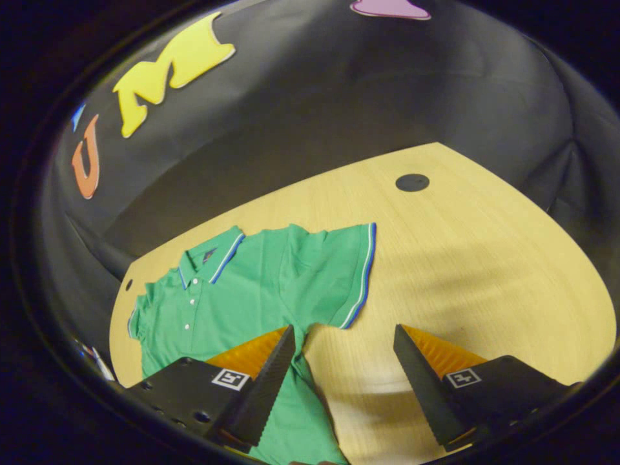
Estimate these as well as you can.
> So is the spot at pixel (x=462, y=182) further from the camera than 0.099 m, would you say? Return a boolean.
True
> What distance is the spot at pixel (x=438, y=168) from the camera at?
About 0.279 m from the camera.
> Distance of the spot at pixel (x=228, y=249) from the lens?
Looks like 0.330 m.
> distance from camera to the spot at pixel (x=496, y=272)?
About 0.135 m.
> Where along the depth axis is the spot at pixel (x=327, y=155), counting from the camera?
That's 0.383 m.
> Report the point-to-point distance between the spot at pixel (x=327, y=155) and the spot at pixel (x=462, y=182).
I'd say 0.252 m.
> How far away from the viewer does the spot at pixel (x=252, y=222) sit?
Looks like 0.383 m.
